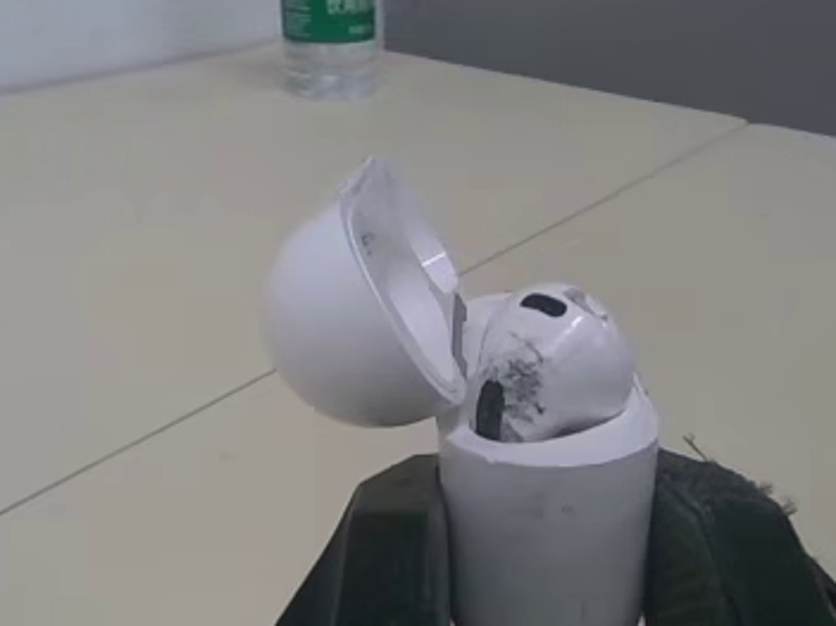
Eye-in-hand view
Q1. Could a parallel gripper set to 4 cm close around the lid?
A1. yes

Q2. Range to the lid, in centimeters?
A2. 7.3 cm

